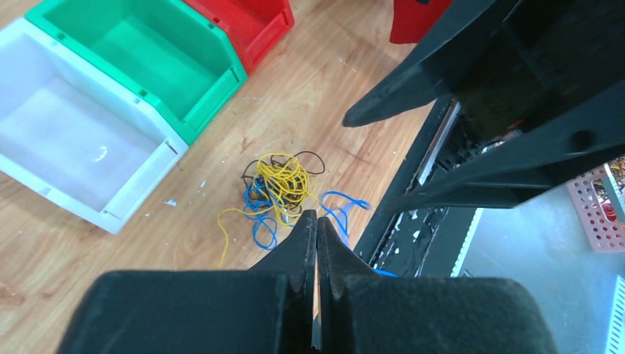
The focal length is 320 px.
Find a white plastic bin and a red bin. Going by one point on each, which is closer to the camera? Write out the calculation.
White plastic bin: at (92, 147), depth ≈ 35.8 cm
Red bin: at (267, 22), depth ≈ 46.9 cm
Comparison: 35.8 < 46.9
Answer: white plastic bin
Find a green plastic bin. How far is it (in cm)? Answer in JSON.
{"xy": [146, 40], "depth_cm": 40.7}
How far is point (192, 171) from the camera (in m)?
0.391
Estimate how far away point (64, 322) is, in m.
0.314
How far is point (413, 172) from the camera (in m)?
0.514
